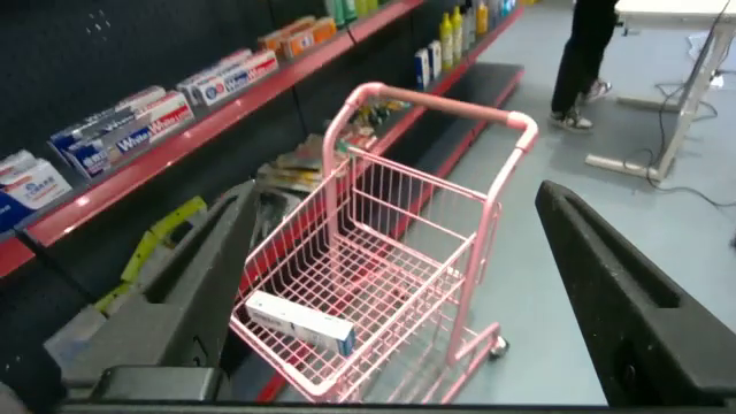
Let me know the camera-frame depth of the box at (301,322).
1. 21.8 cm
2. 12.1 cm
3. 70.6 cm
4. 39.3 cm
3
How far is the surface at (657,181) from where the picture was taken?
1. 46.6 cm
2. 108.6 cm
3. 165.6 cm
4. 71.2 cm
3
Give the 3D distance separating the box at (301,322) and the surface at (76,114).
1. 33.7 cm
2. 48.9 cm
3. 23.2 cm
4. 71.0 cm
4
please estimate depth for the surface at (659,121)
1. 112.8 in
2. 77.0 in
2
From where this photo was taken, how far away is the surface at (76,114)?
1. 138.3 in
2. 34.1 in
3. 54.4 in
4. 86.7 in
2
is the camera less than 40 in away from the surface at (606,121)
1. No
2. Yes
1
